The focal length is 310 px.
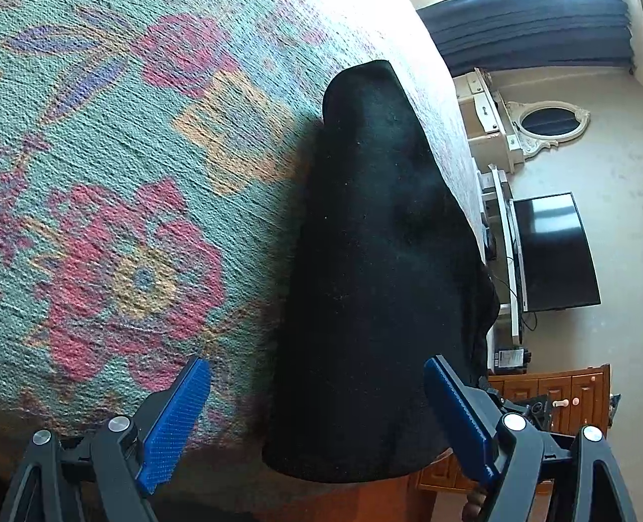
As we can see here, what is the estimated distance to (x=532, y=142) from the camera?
7.064 ft

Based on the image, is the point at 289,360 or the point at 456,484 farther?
the point at 456,484

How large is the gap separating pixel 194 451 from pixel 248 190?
0.368 ft

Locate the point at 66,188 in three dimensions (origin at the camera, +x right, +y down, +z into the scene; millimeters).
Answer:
(-75, -23, 66)

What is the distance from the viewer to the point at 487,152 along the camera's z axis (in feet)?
6.917

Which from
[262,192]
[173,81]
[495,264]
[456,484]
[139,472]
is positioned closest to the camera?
[139,472]

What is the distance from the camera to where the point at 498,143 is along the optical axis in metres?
2.016

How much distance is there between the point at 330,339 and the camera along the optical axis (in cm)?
13.0

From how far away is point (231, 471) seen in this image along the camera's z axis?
0.109 metres

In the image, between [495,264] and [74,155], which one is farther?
[495,264]

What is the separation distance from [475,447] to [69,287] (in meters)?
0.122

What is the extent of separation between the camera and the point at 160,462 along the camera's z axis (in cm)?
6.0

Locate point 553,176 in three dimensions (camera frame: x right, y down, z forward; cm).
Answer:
(190.2, -72.5, 193.4)

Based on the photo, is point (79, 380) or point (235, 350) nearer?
point (79, 380)

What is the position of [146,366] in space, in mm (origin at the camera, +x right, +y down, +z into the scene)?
(-56, 33, 83)

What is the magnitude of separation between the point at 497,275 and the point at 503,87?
2.462 metres

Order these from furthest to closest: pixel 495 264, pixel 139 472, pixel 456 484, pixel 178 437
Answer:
pixel 495 264
pixel 456 484
pixel 178 437
pixel 139 472

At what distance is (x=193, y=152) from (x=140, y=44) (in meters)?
0.057

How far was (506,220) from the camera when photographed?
5.673 ft

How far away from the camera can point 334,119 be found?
171 mm

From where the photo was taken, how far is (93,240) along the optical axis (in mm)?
73

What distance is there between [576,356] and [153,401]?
2.070 m

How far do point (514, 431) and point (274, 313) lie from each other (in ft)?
0.358
